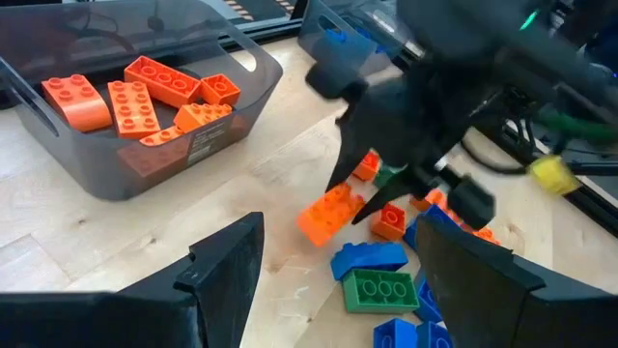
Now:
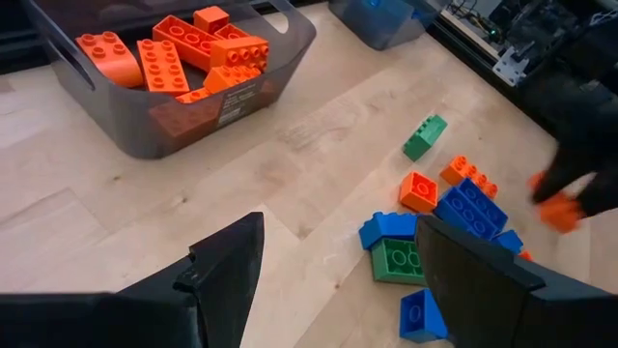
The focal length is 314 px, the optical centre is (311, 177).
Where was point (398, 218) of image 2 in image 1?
[368, 248]
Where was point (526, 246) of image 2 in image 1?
hidden
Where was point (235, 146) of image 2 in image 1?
[205, 182]
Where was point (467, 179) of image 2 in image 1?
[434, 205]
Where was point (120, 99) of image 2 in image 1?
[84, 144]
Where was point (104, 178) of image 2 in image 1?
[69, 222]
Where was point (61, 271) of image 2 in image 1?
hidden
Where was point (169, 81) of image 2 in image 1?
[139, 122]
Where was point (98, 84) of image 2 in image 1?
[61, 131]
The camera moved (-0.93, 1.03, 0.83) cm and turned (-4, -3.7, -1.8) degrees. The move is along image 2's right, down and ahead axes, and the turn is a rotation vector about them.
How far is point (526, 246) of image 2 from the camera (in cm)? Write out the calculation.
Match in image 1: hidden, so can't triangulate
Depth ≈ 37.4 cm
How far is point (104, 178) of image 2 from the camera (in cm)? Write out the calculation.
Match in image 1: (69, 222)
Lens distortion: small
Corrected for the turn = (69, 222) rotated by (4, 3.7, 1.8) degrees = (100, 191)
Shift in y = 191 - 178 = 13 px
Pixels from centre = 191 - 177 = 14 px
Depth = (focal length * move down - pixels from centre * move ahead) / shift = (314 * 1.03 - 14 * 0.83) / 13 = (323.42 - 11.62) / 13 = 311.8 / 13 = 24.0 cm
